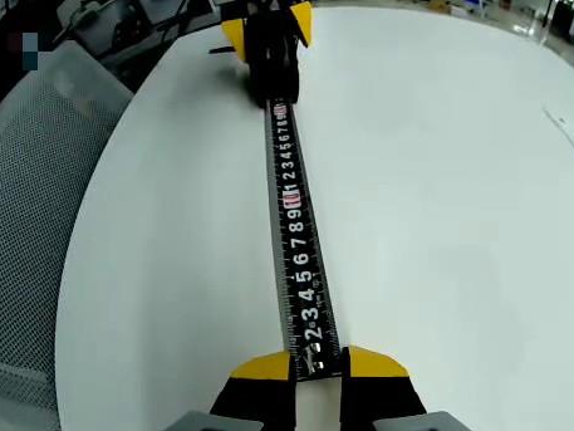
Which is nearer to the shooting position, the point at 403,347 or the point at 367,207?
the point at 403,347

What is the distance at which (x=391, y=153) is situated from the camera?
189 mm

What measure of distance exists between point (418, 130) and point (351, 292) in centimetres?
15.4

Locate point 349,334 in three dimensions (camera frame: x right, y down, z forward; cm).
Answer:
(3.1, 6.2, 12.6)

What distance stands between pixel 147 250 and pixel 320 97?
200 mm

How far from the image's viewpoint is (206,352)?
12.9cm

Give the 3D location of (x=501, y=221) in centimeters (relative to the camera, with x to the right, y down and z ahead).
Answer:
(15.3, 0.4, 14.6)

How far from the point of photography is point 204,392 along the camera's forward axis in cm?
11.6

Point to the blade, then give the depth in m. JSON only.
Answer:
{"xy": [293, 239], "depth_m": 0.146}

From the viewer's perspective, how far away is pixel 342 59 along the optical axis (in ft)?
0.93

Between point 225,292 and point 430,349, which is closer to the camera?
point 430,349

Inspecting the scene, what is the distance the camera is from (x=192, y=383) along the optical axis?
11.9 cm

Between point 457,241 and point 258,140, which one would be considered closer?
point 457,241

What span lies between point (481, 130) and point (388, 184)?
13.4 centimetres

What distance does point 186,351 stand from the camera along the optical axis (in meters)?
0.13

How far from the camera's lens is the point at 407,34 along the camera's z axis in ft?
1.10

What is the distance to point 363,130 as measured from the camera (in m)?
0.21

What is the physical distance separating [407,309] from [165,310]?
14.2 centimetres
